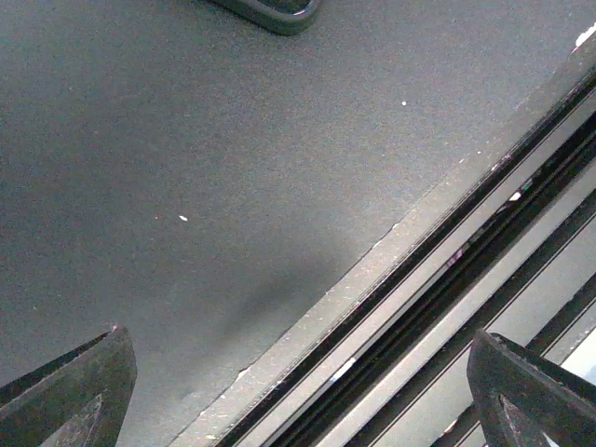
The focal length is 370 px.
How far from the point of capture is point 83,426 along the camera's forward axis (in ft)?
0.26

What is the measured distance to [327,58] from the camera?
156 mm

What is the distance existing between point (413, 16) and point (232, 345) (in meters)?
0.16

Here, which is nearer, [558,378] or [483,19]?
[558,378]

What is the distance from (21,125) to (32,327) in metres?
0.08

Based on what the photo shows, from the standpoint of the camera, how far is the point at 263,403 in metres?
0.15

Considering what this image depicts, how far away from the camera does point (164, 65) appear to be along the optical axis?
0.15m

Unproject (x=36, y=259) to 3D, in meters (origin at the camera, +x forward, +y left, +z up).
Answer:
(0.143, 0.103, -0.013)

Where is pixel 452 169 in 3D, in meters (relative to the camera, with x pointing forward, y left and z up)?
(0.164, -0.069, 0.026)

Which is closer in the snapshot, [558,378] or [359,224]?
[558,378]

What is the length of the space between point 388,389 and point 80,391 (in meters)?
0.13

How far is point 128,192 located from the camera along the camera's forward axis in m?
0.15

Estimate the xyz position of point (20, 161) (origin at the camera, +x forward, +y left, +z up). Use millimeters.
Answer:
(142, 109, 25)

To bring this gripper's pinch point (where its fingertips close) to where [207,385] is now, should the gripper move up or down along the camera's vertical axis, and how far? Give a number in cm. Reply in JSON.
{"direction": "down", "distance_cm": 3.3}

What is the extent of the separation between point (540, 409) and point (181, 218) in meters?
0.13

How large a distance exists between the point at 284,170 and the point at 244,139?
0.02m

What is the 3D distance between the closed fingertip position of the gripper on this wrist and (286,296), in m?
0.06

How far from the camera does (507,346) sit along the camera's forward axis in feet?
0.27

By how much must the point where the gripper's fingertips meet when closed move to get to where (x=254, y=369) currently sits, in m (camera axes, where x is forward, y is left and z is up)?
(0.058, 0.019, -0.027)

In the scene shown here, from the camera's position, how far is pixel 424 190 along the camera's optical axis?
162mm

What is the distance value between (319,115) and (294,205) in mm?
40

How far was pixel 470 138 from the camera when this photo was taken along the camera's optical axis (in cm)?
16.4

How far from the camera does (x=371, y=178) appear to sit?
0.16 m

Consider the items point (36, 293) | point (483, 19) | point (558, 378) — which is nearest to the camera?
point (558, 378)

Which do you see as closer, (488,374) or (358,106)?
(488,374)

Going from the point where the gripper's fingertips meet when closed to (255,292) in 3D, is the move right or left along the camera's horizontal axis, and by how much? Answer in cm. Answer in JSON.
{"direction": "left", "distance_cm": 1.9}

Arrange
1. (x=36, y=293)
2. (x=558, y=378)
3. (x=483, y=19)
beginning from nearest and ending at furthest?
(x=558, y=378) < (x=36, y=293) < (x=483, y=19)
